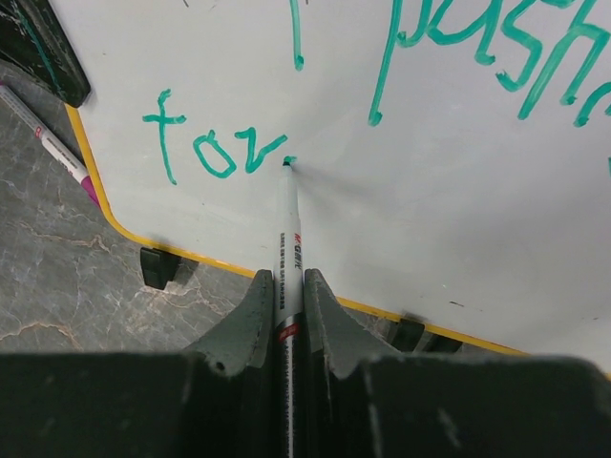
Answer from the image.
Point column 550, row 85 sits 131 mm from the camera.
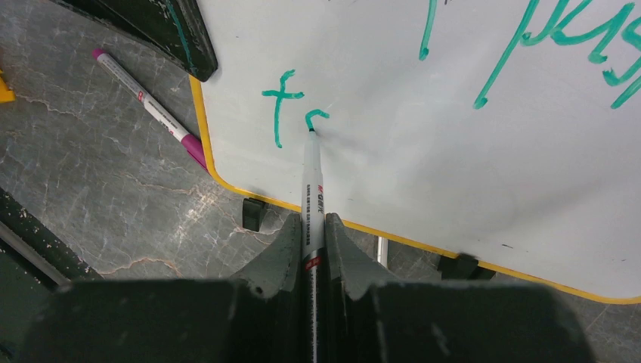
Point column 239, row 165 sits 213 mm from the camera.
